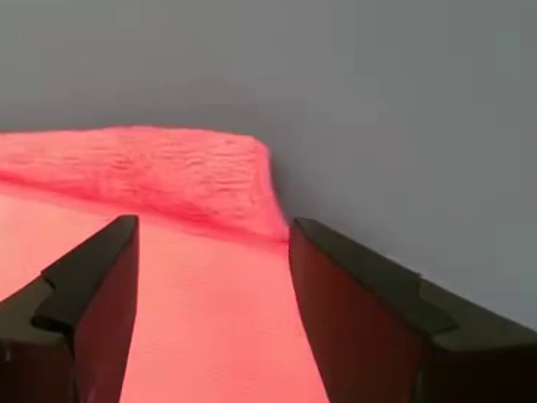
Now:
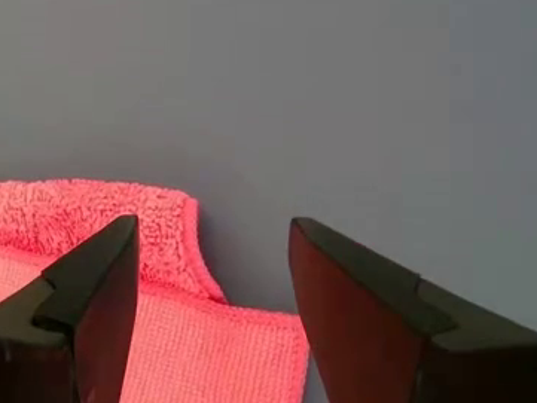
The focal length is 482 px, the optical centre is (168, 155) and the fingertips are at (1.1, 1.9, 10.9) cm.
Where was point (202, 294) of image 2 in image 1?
[275, 237]
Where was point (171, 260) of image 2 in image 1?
[244, 205]
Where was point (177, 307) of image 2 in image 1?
[248, 251]
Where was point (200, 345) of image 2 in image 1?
[271, 287]
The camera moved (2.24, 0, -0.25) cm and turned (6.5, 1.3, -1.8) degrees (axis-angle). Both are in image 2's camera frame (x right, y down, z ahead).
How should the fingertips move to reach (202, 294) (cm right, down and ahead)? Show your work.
In image 1: (275, 237)
Lens distortion: small
Corrected for the turn = (275, 237) rotated by (-6.5, -1.3, 1.8) degrees = (263, 297)
Shift in x = 263 - 202 = 61 px
Pixels from centre = 263 - 168 = 95 px
Depth = (focal length * move right - pixels from centre * move ahead) / shift = (482 * 2.24 - 95 * (-0.25)) / 61 = (1079.68 - (-23.75)) / 61 = 1103.43 / 61 = 18.1 cm
Right of the camera = (x - centre x) * depth / focal length = (202 - 168) * 18.1 / 482 = 1.3 cm
Down from the camera = (y - centre y) * depth / focal length = (294 - 155) * 18.1 / 482 = 5.2 cm
Offset = (right, down, depth) - fingertips = (1.3, 5.2, 18.1) - (1.1, 1.9, 10.9) = (0.2, 3.3, 7.2) cm
Between the fingers? no
